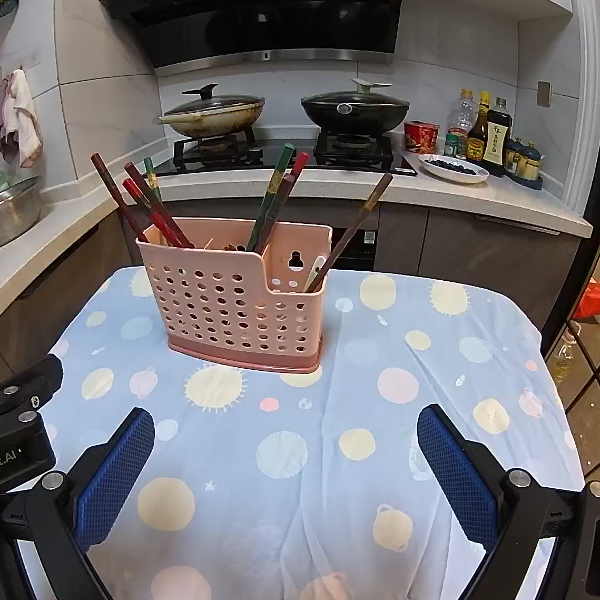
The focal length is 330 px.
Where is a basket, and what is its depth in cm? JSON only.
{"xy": [238, 310], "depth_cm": 30.8}
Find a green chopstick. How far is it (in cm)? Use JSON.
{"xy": [148, 162], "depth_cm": 30.4}
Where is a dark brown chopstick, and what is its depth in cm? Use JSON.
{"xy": [385, 181], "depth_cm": 25.7}
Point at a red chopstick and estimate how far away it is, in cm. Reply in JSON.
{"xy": [107, 178], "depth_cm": 25.3}
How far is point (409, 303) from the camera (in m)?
0.426
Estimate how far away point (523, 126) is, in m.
0.824
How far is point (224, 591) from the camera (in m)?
0.181
